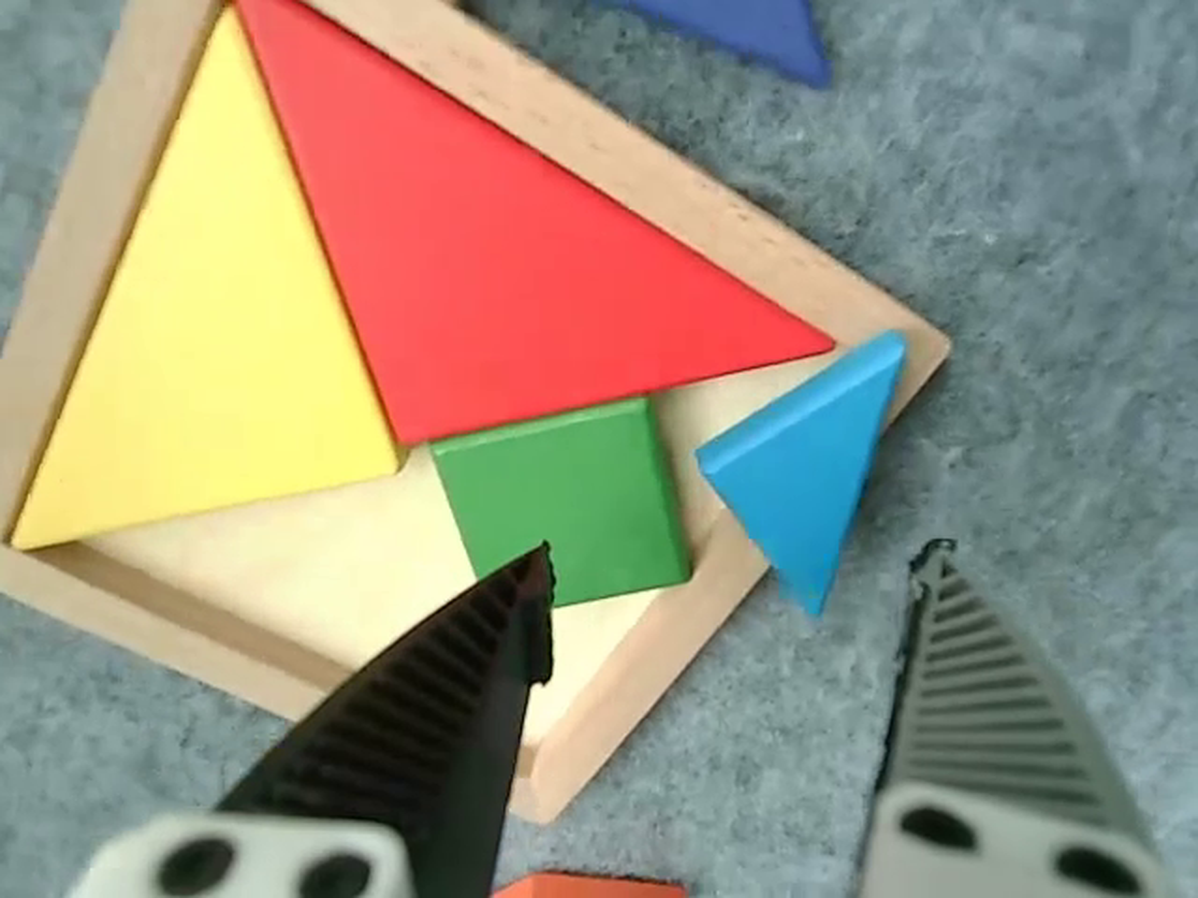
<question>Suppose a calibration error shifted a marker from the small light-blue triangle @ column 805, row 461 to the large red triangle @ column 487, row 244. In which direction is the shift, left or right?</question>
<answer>Left.</answer>
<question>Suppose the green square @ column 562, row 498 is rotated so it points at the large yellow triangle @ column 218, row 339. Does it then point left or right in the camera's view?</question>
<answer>Left.</answer>
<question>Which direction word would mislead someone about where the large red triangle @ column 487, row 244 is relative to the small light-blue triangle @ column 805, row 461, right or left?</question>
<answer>Right.</answer>
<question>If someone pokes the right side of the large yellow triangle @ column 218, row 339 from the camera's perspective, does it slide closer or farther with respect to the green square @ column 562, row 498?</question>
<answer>Farther.</answer>
